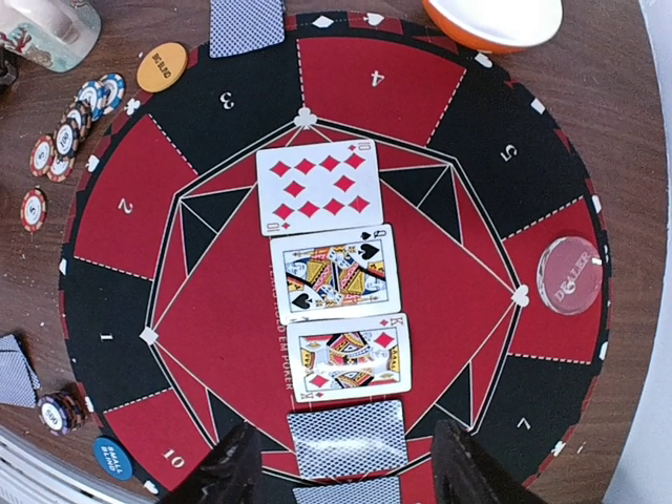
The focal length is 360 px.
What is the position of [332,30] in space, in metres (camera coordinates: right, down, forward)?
(-0.006, -0.173, 0.247)

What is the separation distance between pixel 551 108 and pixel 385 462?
0.317m

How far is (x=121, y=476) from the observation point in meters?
0.247

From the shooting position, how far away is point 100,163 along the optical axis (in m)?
0.251

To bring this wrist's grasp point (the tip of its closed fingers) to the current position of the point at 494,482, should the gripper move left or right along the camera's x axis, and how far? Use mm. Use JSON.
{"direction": "right", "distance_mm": 30}

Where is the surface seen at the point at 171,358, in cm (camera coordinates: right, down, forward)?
(-13.2, 8.5, 24.9)

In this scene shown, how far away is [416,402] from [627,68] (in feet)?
1.238

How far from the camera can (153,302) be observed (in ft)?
0.818

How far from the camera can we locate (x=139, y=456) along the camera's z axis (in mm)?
250

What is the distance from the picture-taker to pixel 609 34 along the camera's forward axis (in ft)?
0.810

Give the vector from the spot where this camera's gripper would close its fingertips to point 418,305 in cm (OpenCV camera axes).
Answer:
(5.3, -1.5, 15.5)

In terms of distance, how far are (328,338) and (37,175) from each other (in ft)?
1.016

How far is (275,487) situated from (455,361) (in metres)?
0.180

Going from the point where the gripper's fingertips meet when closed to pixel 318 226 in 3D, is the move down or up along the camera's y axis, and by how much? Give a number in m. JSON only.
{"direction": "up", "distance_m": 0.071}

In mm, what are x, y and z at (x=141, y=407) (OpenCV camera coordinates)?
(-169, 134, 250)

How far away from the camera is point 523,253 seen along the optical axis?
245mm

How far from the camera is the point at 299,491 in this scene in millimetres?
244

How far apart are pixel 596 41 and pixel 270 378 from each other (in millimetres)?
427

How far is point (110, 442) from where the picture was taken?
0.246 m

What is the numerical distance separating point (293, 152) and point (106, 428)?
0.296m

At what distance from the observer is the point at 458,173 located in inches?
9.68

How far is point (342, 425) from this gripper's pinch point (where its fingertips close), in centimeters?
17.1
